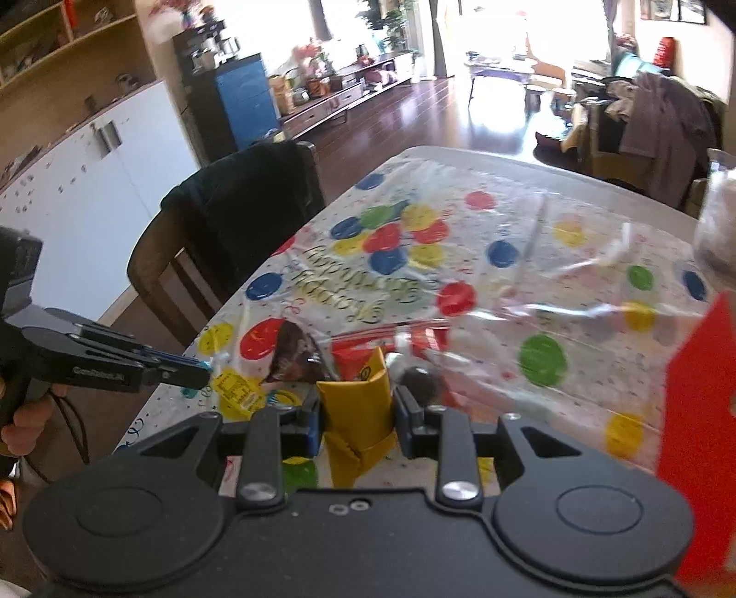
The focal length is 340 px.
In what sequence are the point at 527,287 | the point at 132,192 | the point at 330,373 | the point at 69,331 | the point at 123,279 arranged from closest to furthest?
the point at 69,331 → the point at 330,373 → the point at 527,287 → the point at 132,192 → the point at 123,279

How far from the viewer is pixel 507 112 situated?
2781mm

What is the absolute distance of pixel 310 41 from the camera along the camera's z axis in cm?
237.8

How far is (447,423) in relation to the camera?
0.089 m

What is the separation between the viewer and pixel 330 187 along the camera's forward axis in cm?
205.7

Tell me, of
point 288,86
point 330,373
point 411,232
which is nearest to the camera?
point 330,373

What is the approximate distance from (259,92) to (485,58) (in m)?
2.263

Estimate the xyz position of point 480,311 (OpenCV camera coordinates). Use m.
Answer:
(0.111, -0.003, 0.310)

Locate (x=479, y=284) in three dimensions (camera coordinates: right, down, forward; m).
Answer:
(0.120, -0.030, 0.334)

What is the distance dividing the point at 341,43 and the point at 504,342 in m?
3.733

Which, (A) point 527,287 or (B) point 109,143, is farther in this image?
(B) point 109,143

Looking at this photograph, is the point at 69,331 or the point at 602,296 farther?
the point at 602,296

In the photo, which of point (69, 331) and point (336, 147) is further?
point (336, 147)

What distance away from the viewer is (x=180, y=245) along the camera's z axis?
1.812 feet

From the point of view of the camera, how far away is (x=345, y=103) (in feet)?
8.724

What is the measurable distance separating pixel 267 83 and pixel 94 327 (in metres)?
2.300

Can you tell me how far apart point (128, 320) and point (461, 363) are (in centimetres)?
184.7

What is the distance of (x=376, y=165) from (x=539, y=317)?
214.6cm

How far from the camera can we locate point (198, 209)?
0.535m

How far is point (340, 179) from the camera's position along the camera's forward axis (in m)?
2.136

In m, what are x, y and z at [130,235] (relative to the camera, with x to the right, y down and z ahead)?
(-1.233, -0.420, 1.502)

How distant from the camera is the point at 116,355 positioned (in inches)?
6.67

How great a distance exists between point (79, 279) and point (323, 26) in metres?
3.022
